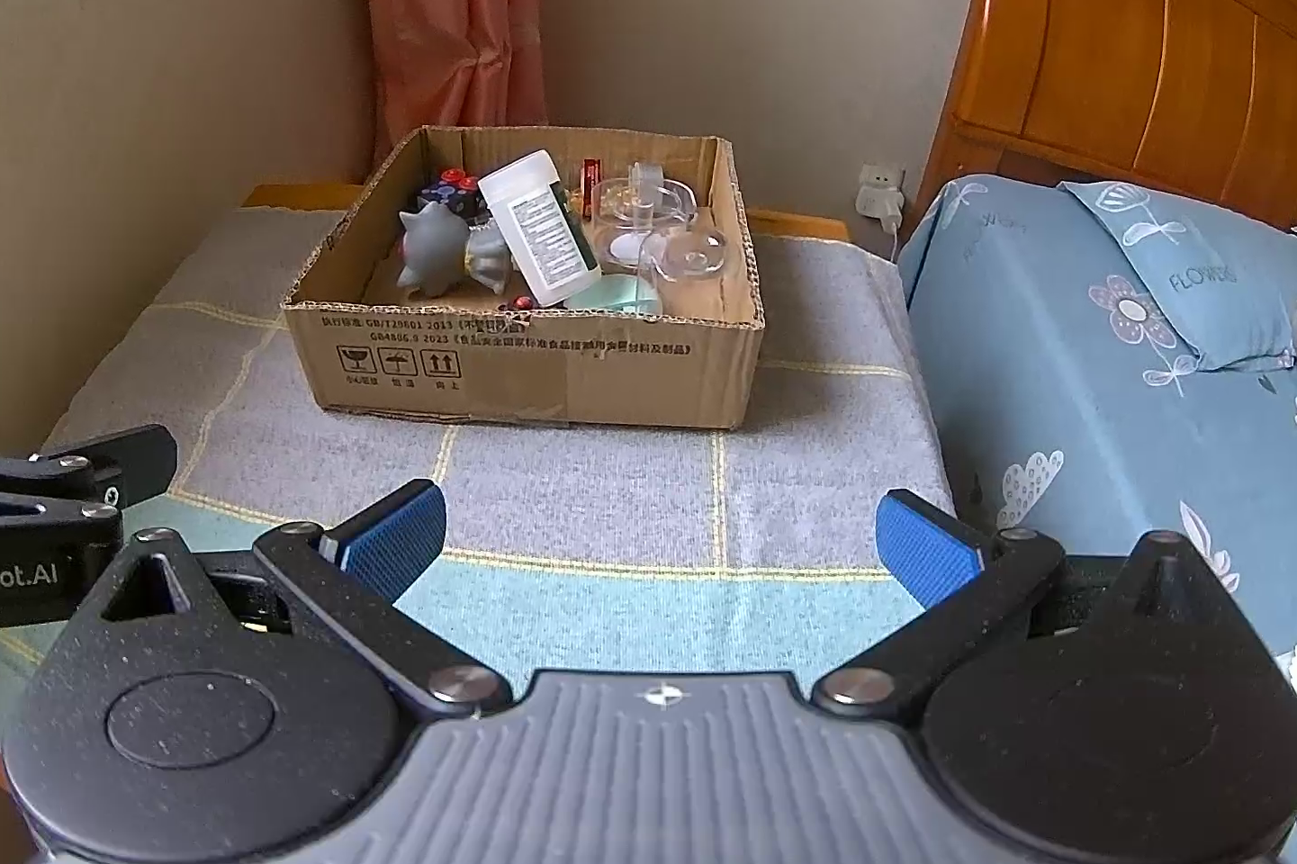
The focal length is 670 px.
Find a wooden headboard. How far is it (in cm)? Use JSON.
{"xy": [1182, 51], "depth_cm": 82.2}
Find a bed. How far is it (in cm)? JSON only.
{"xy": [1137, 366], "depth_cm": 63.7}
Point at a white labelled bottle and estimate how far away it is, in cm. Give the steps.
Pixel: (543, 227)
Opposite edges: (510, 163), (572, 296)
Size in the image = √((572 - 510)² + (296 - 163)²) = 147 px
Actual size ≈ 8.4 cm
Depth = focal length × actual size / size in the image = 670 × 8.4 / 147 = 38.3 cm
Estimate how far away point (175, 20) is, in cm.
43.2
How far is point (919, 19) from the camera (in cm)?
101.1
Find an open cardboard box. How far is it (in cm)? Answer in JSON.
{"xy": [525, 362], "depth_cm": 33.2}
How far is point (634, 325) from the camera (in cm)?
31.9
